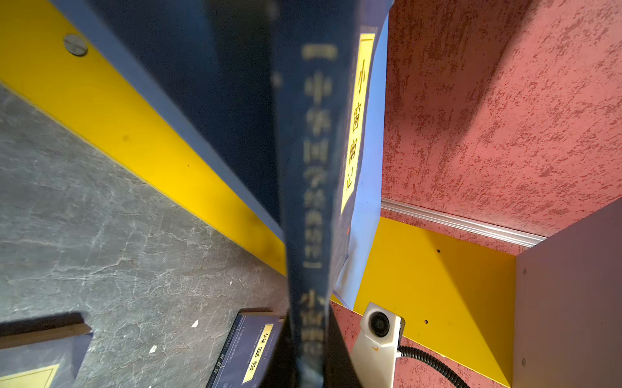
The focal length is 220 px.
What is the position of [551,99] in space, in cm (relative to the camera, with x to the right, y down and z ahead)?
(41.0, -14.7, 36.9)

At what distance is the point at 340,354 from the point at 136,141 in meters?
0.182

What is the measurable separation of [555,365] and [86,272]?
0.492m

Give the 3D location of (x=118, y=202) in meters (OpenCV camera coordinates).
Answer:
(-0.146, 0.007, 0.168)

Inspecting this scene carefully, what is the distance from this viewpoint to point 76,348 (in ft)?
0.498

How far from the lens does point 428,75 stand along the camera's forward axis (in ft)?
1.377

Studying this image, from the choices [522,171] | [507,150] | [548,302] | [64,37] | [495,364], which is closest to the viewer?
[64,37]

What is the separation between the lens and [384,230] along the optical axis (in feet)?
1.605

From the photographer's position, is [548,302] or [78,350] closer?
[78,350]

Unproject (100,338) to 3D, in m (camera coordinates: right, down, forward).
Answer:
(-0.169, 0.111, 0.177)

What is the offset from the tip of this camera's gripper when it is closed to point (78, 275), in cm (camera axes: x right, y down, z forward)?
(-16.3, 0.4, 6.2)

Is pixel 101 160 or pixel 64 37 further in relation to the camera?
pixel 101 160

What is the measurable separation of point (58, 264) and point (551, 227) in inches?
40.89

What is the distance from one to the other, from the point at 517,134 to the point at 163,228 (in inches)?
24.71

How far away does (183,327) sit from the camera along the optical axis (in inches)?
9.87

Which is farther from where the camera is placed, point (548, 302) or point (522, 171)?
point (522, 171)

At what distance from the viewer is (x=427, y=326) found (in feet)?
1.276

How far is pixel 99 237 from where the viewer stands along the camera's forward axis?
0.530 feet

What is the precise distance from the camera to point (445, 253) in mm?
437

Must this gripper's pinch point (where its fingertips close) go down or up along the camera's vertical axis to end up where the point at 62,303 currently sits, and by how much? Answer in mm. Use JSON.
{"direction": "down", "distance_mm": 21}

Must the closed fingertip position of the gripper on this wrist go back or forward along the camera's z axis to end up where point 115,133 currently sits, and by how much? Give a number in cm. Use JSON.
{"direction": "forward", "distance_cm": 5.3}

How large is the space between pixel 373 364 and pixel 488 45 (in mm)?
453

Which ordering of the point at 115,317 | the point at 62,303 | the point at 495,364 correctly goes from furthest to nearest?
the point at 495,364 > the point at 115,317 > the point at 62,303

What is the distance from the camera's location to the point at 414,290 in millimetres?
419

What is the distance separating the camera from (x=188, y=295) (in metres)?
0.246

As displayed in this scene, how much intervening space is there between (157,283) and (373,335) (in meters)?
0.218

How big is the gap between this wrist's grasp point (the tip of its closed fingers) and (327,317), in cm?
4.0
